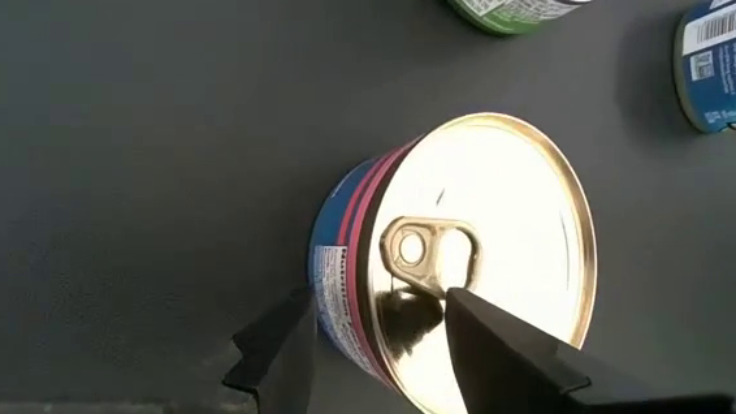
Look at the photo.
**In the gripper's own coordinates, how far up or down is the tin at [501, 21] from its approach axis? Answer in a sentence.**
Seen from the wrist camera, the tin at [501, 21] sits off the gripper axis vertically, at 79 mm up.

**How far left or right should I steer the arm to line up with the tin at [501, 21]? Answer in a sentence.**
I need to move sideways to line up with the tin at [501, 21], and the move is 50 mm to the right.

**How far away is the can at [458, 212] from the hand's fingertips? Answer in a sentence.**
The can at [458, 212] is located 32 mm from the end effector's fingertips.

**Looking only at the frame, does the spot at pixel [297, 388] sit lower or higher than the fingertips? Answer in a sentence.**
The spot at pixel [297, 388] is lower in the frame.

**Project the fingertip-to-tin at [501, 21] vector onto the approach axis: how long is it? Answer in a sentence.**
Along the tool axis, the tin at [501, 21] sits beyond the tool tip by 83 mm.

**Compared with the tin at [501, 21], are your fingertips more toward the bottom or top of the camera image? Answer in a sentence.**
The fingertips are closer to the bottom edge than the tin at [501, 21].

